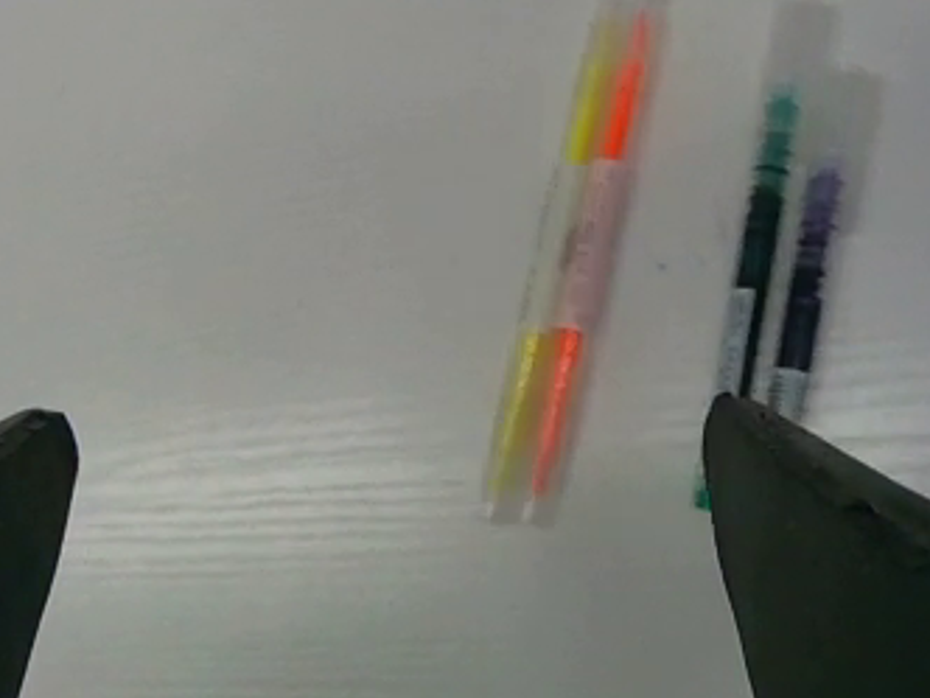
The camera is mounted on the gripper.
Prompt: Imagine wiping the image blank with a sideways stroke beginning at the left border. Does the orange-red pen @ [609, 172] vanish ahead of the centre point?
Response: no

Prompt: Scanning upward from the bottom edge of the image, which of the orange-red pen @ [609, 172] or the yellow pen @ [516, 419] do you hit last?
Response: the orange-red pen

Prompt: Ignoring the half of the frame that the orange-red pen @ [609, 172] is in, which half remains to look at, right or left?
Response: left

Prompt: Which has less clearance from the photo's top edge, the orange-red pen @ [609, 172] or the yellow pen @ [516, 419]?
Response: the orange-red pen

